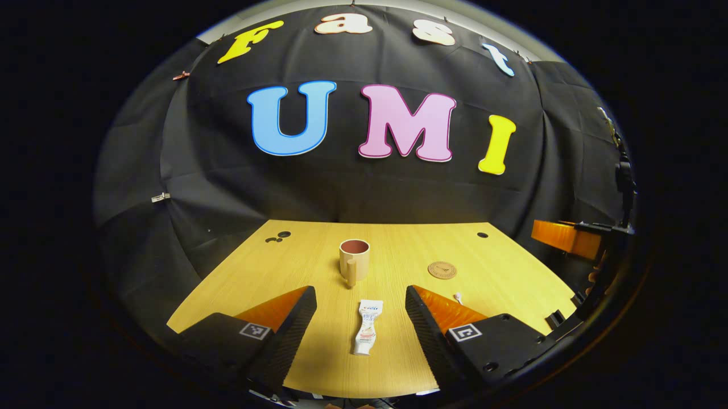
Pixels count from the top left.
distance camera the round cork coaster at pixel x=442, y=270 Looks like 469 millimetres.
Is it the beige handled cup at pixel x=354, y=258 or the white toothpaste tube at pixel x=367, y=326 that's farther from the camera? The beige handled cup is more distant.
Estimate, in the real 3D scene, the distance from the beige handled cup at pixel x=354, y=258 to the white toothpaste tube at pixel x=367, y=326. I'd say 183 millimetres.
Depth of the spot at x=359, y=187 from the viewer? Its depth is about 684 millimetres.
How far from the camera would you say the spot at x=433, y=175 is? About 656 millimetres.
Estimate the camera's range to the spot at x=265, y=161. Its depth is about 618 millimetres.
